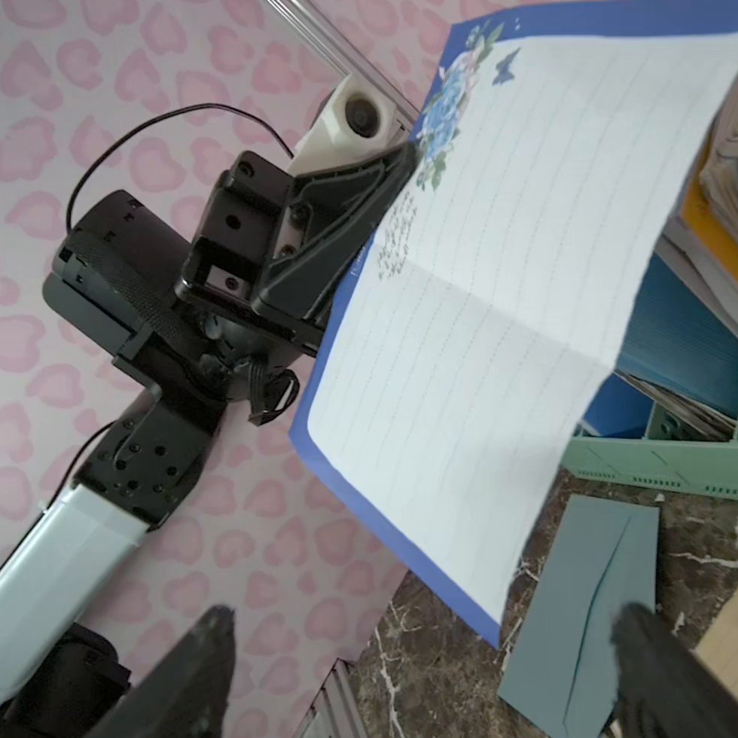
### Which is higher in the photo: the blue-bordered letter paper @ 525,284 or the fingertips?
the blue-bordered letter paper @ 525,284

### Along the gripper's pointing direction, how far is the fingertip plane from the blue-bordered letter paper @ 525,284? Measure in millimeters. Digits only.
73

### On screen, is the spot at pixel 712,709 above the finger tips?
no

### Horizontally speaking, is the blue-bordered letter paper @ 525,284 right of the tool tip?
yes

